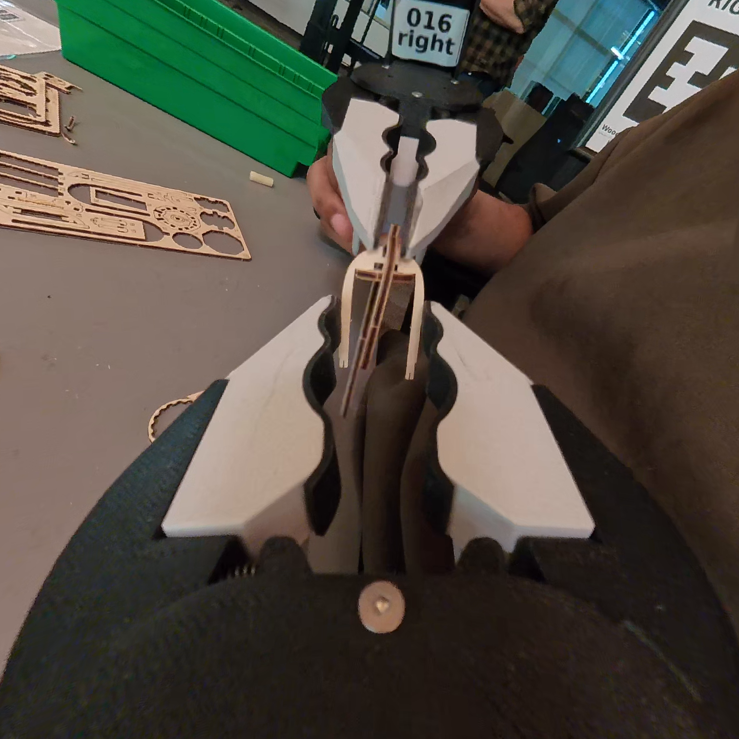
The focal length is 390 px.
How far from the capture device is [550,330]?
0.798 feet

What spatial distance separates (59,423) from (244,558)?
0.174m

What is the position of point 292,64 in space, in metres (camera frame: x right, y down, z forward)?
(-0.112, -0.456, 0.554)

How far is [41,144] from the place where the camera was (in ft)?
1.017

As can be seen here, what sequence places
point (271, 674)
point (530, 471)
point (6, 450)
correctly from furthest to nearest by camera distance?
point (6, 450) > point (530, 471) > point (271, 674)

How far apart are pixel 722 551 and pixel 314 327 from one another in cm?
16.0

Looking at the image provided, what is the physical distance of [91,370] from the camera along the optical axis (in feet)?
0.702

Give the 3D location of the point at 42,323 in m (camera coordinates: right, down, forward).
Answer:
(-0.174, -0.027, 0.218)

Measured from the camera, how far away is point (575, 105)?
1.779m

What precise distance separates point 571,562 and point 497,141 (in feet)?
0.604

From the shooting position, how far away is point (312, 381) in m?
0.097

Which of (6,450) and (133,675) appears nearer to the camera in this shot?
(133,675)

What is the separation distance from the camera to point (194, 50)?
0.394 metres

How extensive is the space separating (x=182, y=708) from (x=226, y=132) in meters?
0.539

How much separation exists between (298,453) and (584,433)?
2.28 inches

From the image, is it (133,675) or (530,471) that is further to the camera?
(530,471)

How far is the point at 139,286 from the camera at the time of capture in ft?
0.868

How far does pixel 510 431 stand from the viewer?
0.081 metres

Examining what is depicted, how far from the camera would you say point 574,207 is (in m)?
0.284

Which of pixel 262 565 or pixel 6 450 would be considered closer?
pixel 262 565

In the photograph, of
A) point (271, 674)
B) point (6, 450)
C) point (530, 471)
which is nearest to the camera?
point (271, 674)

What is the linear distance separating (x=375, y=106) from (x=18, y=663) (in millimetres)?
214

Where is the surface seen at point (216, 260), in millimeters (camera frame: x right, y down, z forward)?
(-122, -90, 317)
